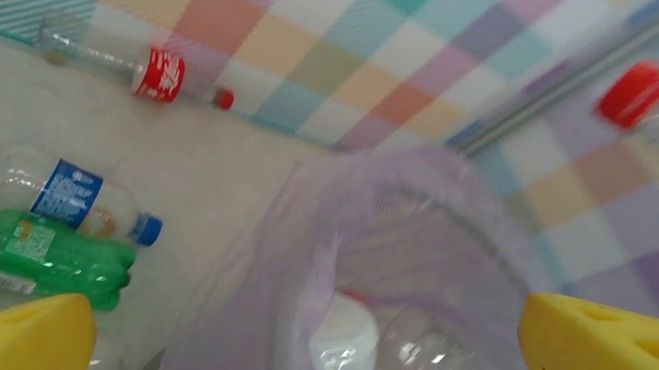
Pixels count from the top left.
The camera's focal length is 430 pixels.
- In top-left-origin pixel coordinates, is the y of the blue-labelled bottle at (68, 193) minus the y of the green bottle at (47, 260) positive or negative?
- negative
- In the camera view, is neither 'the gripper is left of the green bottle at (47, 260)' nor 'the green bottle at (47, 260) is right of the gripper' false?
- no
